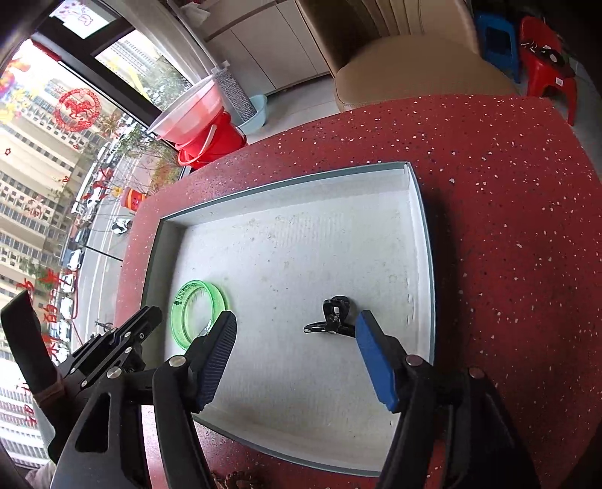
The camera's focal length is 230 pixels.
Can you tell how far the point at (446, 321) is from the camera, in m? 0.131
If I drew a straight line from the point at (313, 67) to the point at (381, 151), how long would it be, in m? 1.351
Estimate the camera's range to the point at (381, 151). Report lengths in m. 0.194
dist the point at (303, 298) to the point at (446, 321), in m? 0.111
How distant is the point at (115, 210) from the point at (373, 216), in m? 1.044
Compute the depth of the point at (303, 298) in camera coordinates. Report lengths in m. 0.181
